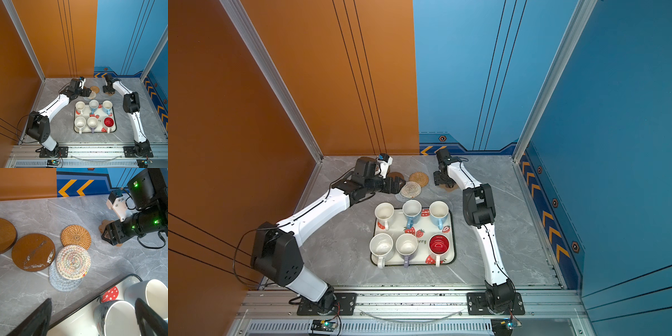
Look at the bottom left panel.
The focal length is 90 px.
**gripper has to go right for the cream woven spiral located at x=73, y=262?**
Nope.

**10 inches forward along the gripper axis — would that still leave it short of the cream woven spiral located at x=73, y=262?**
Nope.

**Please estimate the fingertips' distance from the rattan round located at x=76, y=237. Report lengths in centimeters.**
About 26.8 centimeters.

